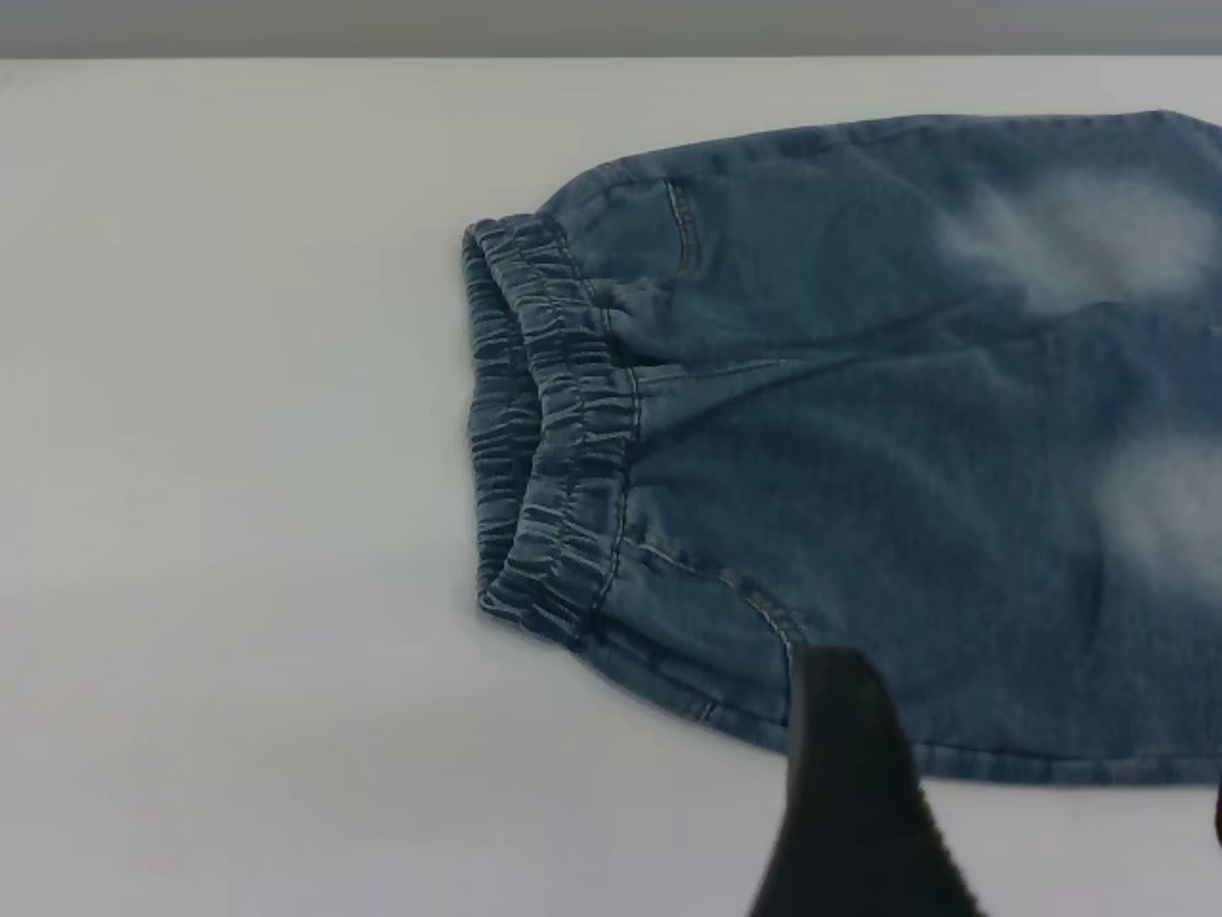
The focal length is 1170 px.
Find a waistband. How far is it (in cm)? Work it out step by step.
Pixel: (554, 405)
Opposite edges: (470, 432), (634, 428)
Apparent span = √((634 - 470)² + (432 - 428)²) = 164 px
True span ≈ 7.4 cm
Distance from the camera = focal length · true span / apparent span = 1170 · 7.4 / 164 = 52.8 cm
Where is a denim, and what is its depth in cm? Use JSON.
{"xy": [867, 386], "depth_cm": 55.5}
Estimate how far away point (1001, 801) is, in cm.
45.4
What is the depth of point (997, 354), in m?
0.571
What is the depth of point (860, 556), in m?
0.502
